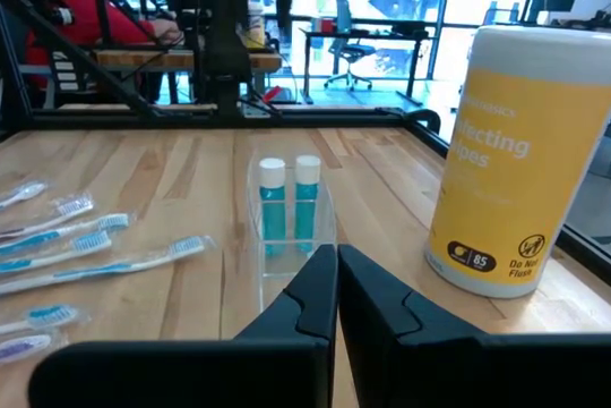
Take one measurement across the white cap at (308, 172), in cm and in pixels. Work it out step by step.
Physical size: about 2.6 cm
Opposite edges: (308, 155), (308, 184)
Size in the image = 184 - 155 = 29 px
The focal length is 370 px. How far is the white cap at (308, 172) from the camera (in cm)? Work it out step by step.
Distance from the camera = focal length * physical size / size in the image = 370 * 2.6 / 29 = 33.2 cm
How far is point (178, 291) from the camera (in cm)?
30.8
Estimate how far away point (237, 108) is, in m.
0.702
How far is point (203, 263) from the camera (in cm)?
34.4
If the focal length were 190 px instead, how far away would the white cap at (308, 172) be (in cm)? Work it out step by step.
Distance from the camera = focal length * physical size / size in the image = 190 * 2.6 / 29 = 17.0 cm
